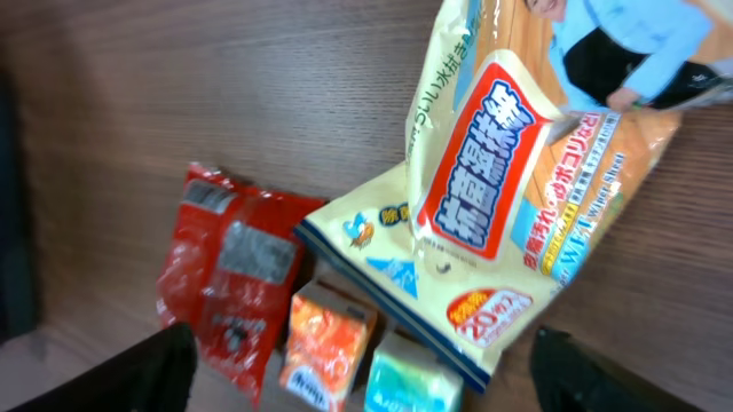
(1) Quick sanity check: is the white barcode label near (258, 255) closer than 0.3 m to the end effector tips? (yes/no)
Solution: yes
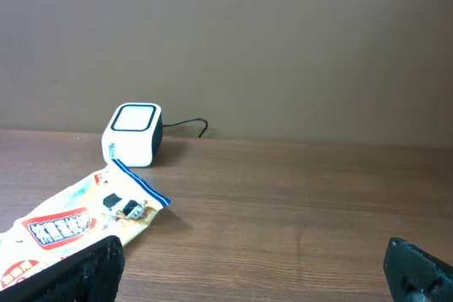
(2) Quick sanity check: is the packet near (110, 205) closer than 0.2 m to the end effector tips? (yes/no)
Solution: no
